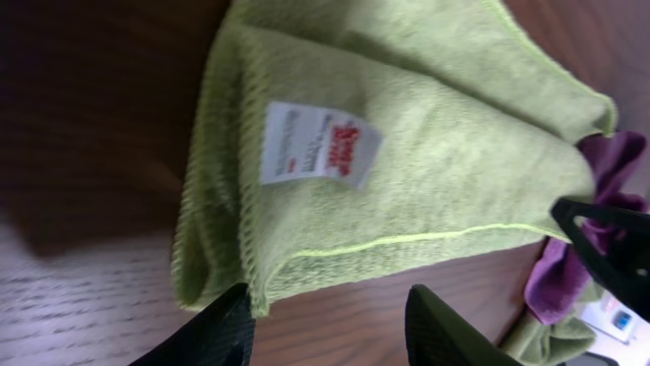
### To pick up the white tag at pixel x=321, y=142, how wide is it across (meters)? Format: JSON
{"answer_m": 0.023}

